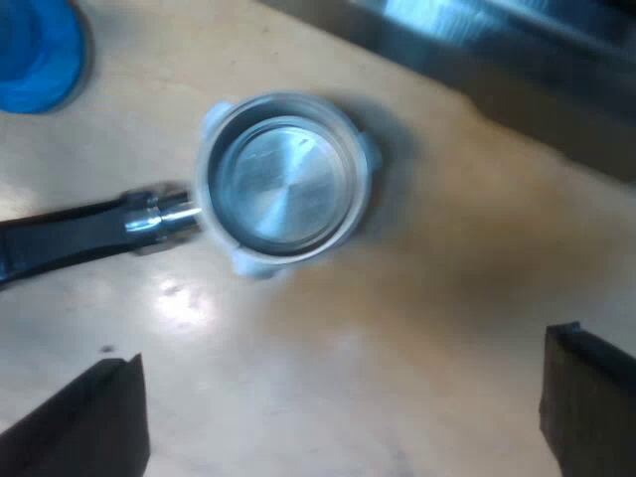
**Question:** I want to know how far the machine at x=497, y=50 is from pixel x=87, y=256. Give it in cm.
**Answer:** Best guess: 16.7 cm.

**Question:** Report the depth value at pixel x=210, y=354. Give it in cm.
**Answer:** 25.3 cm, roughly.

**Question:** Less than 32 cm between the lens and the machine at x=497, y=50? True or false?
**Answer:** true

**Question:** Estimate the camera's range to pixel x=87, y=256. Give it in cm.
**Answer:** Close to 23.6 cm.

